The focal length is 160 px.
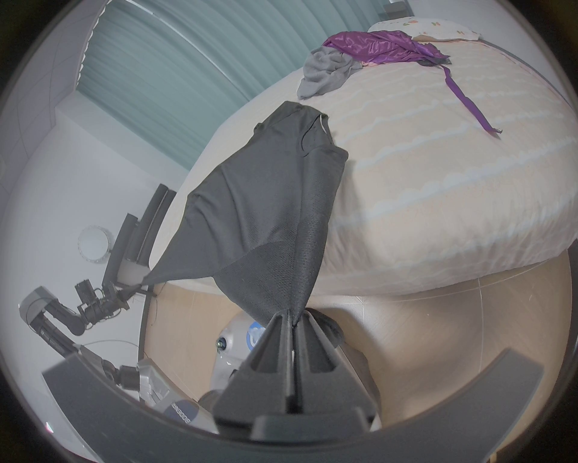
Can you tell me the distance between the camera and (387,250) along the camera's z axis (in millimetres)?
151

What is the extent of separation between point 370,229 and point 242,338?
0.416 m

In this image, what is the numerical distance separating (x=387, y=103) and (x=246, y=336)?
24.40 inches

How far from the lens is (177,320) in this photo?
108.5cm

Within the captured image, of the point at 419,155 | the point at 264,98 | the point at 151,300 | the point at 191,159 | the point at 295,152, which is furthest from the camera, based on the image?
the point at 191,159

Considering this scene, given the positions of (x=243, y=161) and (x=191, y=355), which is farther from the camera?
(x=191, y=355)

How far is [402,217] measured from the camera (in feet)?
0.464

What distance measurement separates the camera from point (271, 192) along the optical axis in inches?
10.13

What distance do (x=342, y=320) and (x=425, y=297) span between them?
28.8 centimetres

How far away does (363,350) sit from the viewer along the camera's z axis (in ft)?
1.296

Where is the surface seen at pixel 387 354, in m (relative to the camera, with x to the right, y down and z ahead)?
(0.305, 0.377, 0.348)

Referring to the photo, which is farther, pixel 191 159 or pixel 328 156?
pixel 191 159

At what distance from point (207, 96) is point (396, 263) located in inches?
84.64

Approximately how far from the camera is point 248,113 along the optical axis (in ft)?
2.670

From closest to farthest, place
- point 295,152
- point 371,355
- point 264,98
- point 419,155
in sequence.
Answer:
point 419,155 → point 295,152 → point 371,355 → point 264,98

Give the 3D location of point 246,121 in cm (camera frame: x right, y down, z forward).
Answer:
(-21.7, -56.2, 68.4)

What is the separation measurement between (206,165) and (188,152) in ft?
6.222

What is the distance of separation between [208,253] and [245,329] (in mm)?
239

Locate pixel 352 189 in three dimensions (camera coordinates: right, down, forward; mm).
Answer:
(82, -54, 187)

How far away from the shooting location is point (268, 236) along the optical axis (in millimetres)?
226

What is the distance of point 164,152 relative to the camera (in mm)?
1941

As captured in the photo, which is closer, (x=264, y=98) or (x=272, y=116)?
(x=272, y=116)

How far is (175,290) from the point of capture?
1.319 meters
